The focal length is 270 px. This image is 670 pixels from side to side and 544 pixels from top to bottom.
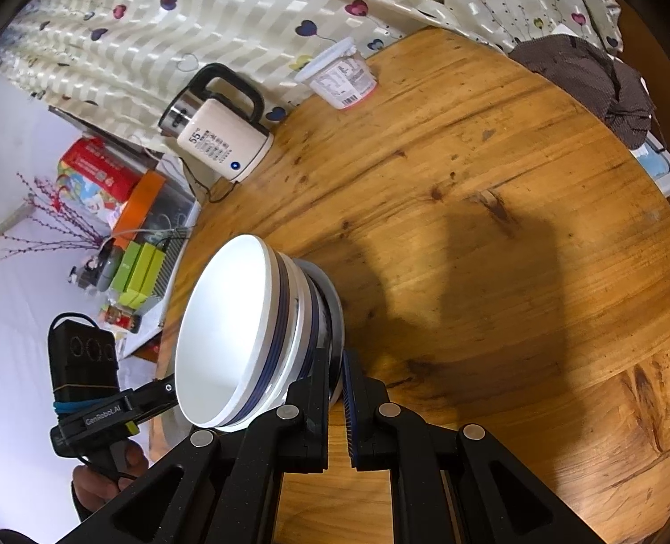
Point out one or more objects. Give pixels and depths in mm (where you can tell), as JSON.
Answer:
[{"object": "white electric kettle", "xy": [222, 139], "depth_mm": 474}, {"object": "dark cloth", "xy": [596, 81]}, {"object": "yoghurt tub", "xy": [342, 81], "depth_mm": 332}]

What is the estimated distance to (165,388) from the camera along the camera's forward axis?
0.157 meters

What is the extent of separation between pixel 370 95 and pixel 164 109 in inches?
21.83

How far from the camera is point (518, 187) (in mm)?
154

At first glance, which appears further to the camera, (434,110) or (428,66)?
(428,66)

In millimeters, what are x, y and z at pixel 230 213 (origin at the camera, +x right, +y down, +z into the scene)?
(-204, -118, 504)

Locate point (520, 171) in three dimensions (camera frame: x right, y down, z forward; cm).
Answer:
(13.5, -7.4, 15.6)

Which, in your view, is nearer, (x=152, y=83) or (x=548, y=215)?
(x=548, y=215)

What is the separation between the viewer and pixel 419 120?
253mm

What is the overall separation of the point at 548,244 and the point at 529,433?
4.22 inches

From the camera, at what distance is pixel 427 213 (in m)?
0.199

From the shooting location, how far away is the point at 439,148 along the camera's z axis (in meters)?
0.218

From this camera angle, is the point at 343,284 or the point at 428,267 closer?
the point at 428,267

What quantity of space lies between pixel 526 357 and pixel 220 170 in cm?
61.4

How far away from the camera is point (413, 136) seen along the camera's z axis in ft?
0.817

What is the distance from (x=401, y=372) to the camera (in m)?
0.159

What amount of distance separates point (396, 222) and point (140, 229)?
2.626 ft

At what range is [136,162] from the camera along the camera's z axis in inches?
28.10
